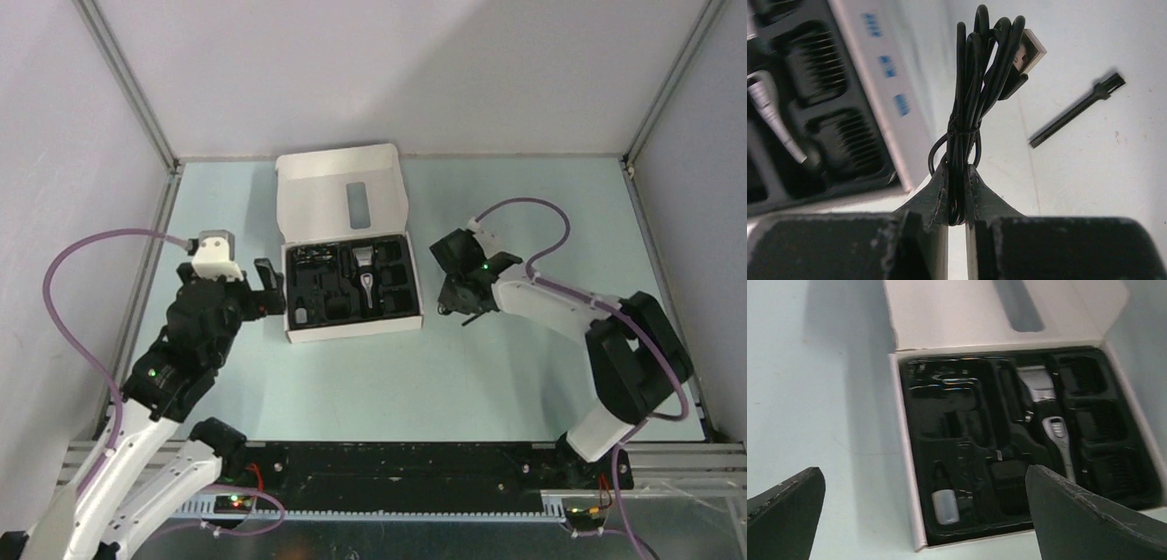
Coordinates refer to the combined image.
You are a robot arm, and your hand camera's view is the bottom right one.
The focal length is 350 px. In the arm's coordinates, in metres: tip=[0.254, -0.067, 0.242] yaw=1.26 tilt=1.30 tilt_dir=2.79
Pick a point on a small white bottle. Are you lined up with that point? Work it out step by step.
Small white bottle: pixel (944, 506)
Going straight down, the gripper lands at: (897, 544)
Offset right in the image ≈ 0.041 m
Offset up in the image ≈ 0.029 m
Image right, in the arm's axes = (cos(yaw), sin(yaw)) = (cos(1.26), sin(1.26)) = (0.306, 0.952)
Image up, in the arm's axes = (-sin(yaw), cos(yaw)) = (-0.952, 0.306)
Move = offset right × image right + offset up × image up = 0.041 × (0.306, 0.952) + 0.029 × (-0.952, 0.306) = (-0.015, 0.048) m
New position = tip + move = (0.254, -0.067) + (-0.015, 0.048) = (0.239, -0.019) m
Length of the move = √((-0.015)² + 0.048²) = 0.050 m
Lined up (within 0.02 m)? 0.050 ≥ 0.02, so no
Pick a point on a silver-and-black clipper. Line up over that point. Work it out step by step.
Silver-and-black clipper: pixel (1050, 409)
Going straight down, the gripper lands at: (897, 544)
Offset right in the image ≈ 0.165 m
Offset up in the image ≈ 0.141 m
Image right, in the arm's axes = (cos(yaw), sin(yaw)) = (cos(1.26), sin(1.26)) = (0.306, 0.952)
Image up, in the arm's axes = (-sin(yaw), cos(yaw)) = (-0.952, 0.306)
Move = offset right × image right + offset up × image up = 0.165 × (0.306, 0.952) + 0.141 × (-0.952, 0.306) = (-0.084, 0.200) m
New position = tip + move = (0.254, -0.067) + (-0.084, 0.200) = (0.170, 0.133) m
Length of the move = √((-0.084)² + 0.200²) = 0.217 m
Lined up to begin with (within 0.02 m)? 0.217 ≥ 0.02, so no
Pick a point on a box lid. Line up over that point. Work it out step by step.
Box lid: pixel (947, 299)
Going straight down, the gripper lands at: (897, 544)
Offset right in the image ≈ 0.050 m
Offset up in the image ≈ 0.287 m
Image right, in the arm's axes = (cos(yaw), sin(yaw)) = (cos(1.26), sin(1.26)) = (0.306, 0.952)
Image up, in the arm's axes = (-sin(yaw), cos(yaw)) = (-0.952, 0.306)
Move = offset right × image right + offset up × image up = 0.050 × (0.306, 0.952) + 0.287 × (-0.952, 0.306) = (-0.258, 0.135) m
New position = tip + move = (0.254, -0.067) + (-0.258, 0.135) = (-0.004, 0.068) m
Length of the move = √((-0.258)² + 0.135²) = 0.291 m
Lined up to begin with (within 0.02 m)? 0.291 ≥ 0.02, so no
